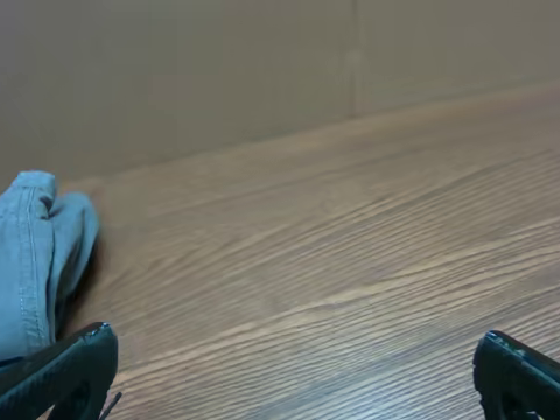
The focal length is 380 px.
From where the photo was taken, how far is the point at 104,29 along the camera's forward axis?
49.1 cm

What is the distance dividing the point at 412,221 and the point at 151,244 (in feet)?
0.94

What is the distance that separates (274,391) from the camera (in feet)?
0.86

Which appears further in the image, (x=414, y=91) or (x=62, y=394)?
(x=414, y=91)

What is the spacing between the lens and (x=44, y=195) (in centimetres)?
36.6

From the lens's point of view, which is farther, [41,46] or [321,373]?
[41,46]

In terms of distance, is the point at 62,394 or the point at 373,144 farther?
the point at 373,144

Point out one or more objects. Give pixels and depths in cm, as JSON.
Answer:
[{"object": "plain brown wall", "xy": [158, 70], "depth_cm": 53.6}]

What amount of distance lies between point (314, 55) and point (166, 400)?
0.52 meters

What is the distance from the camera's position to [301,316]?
315 mm

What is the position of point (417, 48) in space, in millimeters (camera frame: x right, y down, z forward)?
(240, -282, 648)

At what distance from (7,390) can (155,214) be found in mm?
426

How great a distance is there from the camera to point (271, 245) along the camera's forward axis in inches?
15.63

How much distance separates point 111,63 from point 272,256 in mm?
349

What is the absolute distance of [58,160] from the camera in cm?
55.5

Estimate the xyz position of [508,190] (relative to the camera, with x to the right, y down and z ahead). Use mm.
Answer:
(272, -23, 437)

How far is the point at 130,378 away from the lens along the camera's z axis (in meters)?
0.28

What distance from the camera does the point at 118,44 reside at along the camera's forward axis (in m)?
0.51
